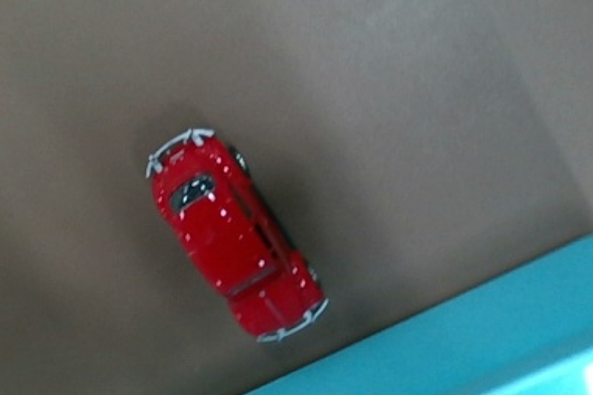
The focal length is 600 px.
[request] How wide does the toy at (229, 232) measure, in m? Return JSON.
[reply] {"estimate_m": 0.046}
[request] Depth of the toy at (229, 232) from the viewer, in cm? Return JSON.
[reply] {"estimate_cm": 27.8}
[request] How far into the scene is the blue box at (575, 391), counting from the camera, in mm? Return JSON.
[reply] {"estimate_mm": 328}
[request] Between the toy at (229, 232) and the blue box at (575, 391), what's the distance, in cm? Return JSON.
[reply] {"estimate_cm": 21.2}
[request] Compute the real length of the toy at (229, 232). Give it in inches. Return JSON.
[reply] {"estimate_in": 4.5}
